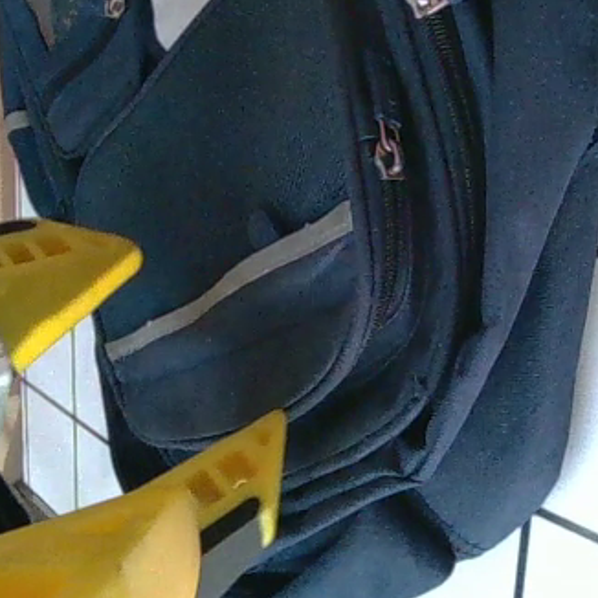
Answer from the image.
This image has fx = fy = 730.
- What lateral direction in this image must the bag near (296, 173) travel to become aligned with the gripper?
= right
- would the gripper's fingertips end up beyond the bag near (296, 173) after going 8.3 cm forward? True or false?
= false
